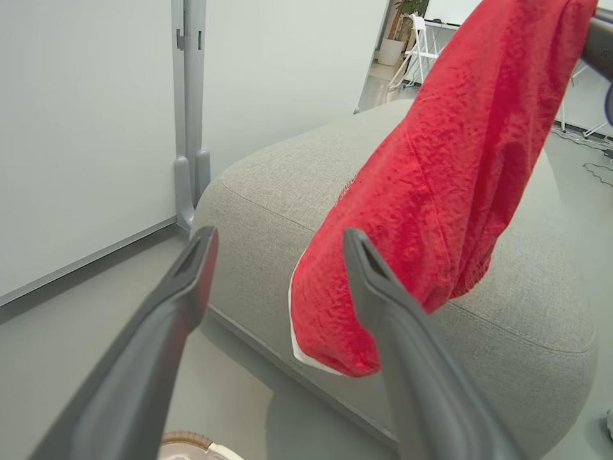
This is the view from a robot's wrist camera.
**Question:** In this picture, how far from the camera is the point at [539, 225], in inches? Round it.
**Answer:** Depth: 19 in.

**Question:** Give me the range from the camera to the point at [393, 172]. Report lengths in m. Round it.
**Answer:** The camera is 0.23 m from the point at [393, 172].

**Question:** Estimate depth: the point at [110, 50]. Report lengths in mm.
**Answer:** Close to 470 mm.

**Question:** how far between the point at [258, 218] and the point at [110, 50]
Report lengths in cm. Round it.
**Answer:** About 39 cm, straight-line.

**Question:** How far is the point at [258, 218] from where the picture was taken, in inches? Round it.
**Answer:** I'd say 17 in.

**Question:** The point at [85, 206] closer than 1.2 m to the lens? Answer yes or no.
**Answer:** yes

